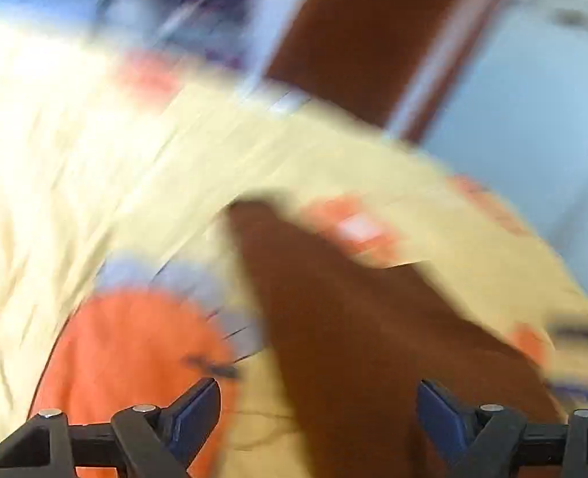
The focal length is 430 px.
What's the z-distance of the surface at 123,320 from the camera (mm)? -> 185 mm
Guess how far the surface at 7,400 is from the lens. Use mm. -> 128 mm
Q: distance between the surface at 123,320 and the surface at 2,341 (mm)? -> 59 mm
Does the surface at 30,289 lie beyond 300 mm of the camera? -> no
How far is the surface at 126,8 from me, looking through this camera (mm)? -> 1526 mm
